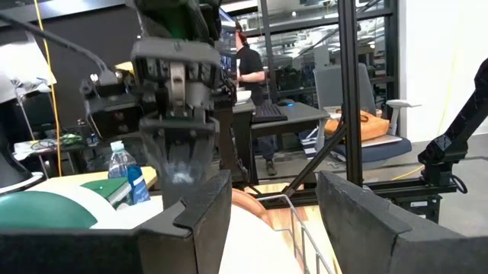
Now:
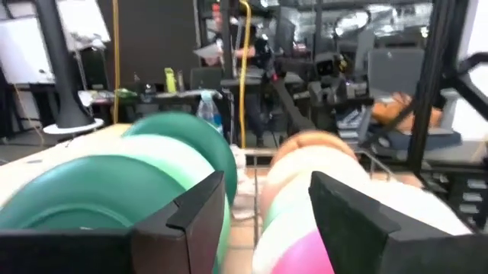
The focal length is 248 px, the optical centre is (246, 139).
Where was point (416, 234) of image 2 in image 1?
on the gripper
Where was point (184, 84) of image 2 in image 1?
hidden
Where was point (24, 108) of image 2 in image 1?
out of view
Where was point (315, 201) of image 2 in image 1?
on the gripper
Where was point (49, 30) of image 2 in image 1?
out of view
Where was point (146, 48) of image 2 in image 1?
hidden
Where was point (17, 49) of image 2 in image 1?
out of view
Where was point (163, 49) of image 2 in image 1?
hidden
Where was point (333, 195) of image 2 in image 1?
on the gripper
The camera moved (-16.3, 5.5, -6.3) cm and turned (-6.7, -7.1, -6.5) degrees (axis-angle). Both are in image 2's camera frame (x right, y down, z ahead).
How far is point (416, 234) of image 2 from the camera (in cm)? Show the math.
Match in image 1: it moves with the camera, so can't triangulate
Estimated depth ≈ 5.5 cm
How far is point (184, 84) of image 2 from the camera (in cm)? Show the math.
Match in image 1: hidden, so can't triangulate
Estimated depth ≈ 282.3 cm
